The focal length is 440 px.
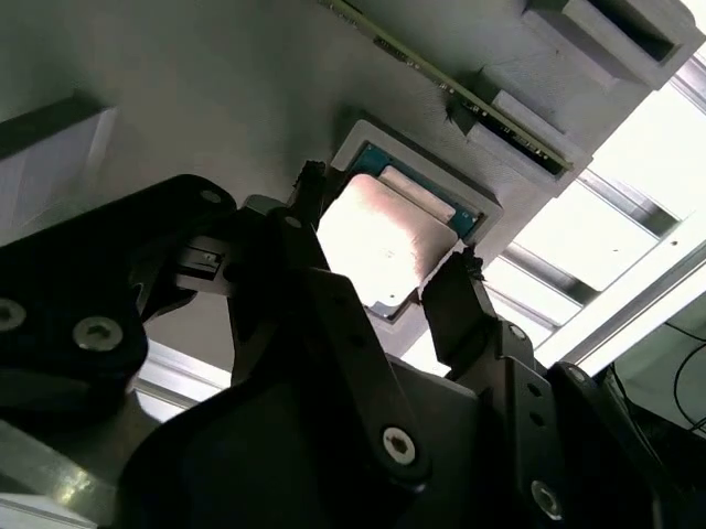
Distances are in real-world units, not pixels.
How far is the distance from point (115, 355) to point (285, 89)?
0.334ft

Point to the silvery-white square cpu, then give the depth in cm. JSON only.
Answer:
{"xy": [382, 252], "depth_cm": 15.1}

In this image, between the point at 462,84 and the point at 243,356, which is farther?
the point at 462,84

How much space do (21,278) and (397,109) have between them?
0.363ft

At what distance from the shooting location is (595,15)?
0.340 feet

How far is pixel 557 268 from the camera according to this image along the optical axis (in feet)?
0.59

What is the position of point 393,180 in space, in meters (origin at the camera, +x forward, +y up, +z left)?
(0.140, 0.026, -0.013)

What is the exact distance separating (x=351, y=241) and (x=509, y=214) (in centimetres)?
5.9

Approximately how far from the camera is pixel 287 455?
63 millimetres

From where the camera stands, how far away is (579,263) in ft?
0.58

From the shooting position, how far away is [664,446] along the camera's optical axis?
4.853 ft

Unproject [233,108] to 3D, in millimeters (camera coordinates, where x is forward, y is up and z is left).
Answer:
(140, 50, 38)

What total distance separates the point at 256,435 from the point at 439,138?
0.369ft

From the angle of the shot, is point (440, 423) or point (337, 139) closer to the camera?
point (440, 423)

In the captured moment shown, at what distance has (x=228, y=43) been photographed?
0.13 meters

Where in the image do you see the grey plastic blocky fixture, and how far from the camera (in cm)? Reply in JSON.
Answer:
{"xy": [53, 171], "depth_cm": 12.7}

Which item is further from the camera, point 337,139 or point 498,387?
point 337,139

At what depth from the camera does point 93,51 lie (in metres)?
0.13

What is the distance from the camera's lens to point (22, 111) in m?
0.14
